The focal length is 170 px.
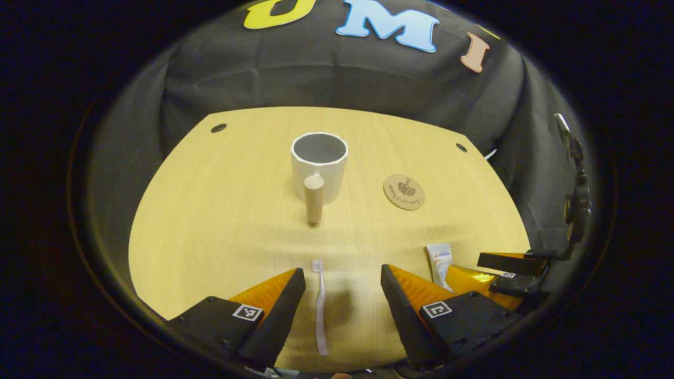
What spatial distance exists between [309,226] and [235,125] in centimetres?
45.5

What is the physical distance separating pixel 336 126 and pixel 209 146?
371mm

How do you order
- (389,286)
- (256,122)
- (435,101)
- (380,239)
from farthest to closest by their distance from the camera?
(435,101) > (256,122) > (380,239) > (389,286)

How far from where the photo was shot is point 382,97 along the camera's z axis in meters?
0.545

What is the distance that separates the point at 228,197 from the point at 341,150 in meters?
0.214

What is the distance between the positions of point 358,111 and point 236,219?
0.560 metres

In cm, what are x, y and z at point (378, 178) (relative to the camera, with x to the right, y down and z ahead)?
(8.2, -3.8, 32.9)

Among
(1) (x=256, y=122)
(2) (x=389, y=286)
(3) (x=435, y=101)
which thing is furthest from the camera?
(3) (x=435, y=101)

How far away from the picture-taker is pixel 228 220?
226mm

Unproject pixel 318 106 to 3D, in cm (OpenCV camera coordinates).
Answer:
(-7.7, -40.3, 58.9)

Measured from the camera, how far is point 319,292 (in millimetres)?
179

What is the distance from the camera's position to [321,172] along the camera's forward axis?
20.5 centimetres

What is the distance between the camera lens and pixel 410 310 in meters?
0.066

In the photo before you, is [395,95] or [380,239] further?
[395,95]

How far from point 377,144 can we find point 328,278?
36.7 cm

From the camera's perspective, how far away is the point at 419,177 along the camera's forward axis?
1.151ft

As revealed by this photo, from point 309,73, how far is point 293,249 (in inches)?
25.03

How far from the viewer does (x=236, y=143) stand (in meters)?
0.357

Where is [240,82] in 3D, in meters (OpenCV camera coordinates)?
(-0.391, -0.513, 0.441)

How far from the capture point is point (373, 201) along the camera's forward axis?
287 millimetres

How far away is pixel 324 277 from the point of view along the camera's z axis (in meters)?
0.195

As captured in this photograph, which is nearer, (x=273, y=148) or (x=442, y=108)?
(x=273, y=148)

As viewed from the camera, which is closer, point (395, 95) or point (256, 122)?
point (256, 122)
